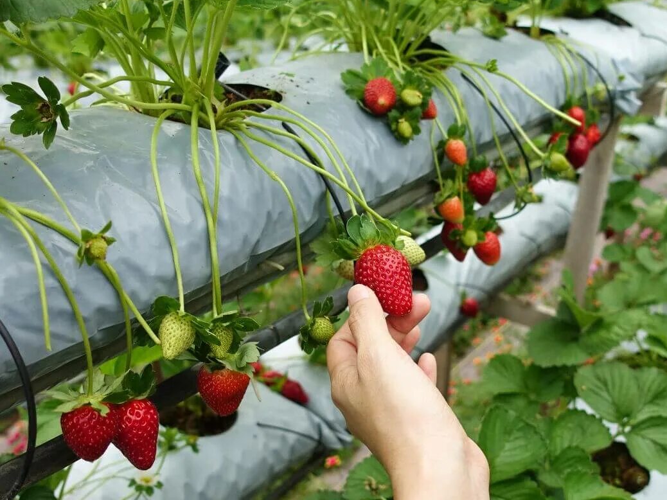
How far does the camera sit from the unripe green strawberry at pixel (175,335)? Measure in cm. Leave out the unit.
63.2

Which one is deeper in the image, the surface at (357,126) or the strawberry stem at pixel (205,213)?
surface at (357,126)

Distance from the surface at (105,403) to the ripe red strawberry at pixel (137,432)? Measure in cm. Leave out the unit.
2.7

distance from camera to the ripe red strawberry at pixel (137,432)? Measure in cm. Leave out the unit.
64.1

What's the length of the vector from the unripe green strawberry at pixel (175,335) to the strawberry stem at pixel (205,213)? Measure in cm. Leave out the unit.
9.5

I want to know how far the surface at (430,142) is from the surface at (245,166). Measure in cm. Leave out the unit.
20.5

